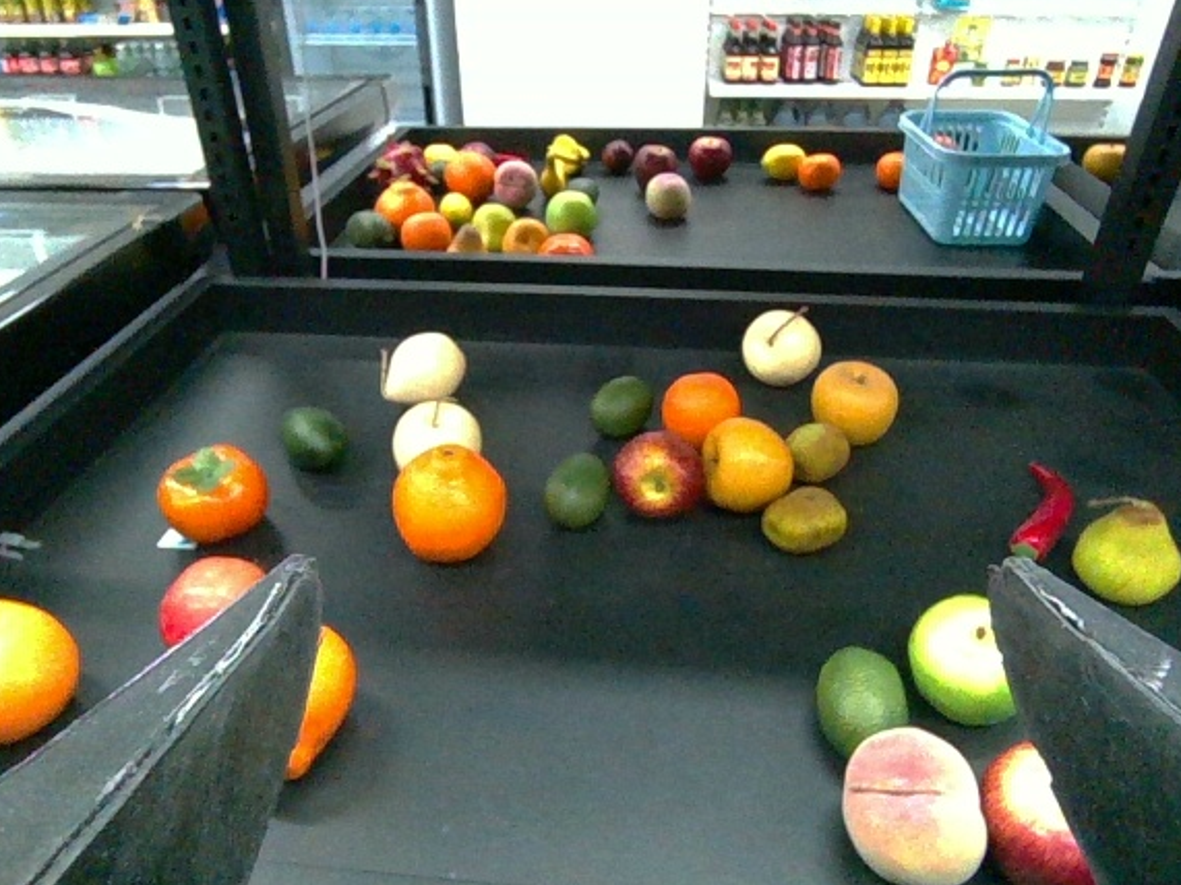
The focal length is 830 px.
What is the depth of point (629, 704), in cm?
58.6
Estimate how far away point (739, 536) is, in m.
0.731
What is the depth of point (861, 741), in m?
0.521
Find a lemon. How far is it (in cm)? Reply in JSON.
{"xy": [780, 160], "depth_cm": 170.7}
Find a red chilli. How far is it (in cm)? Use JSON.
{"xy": [1039, 532], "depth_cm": 70.5}
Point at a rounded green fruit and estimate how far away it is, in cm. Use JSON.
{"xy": [317, 439], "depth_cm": 80.9}
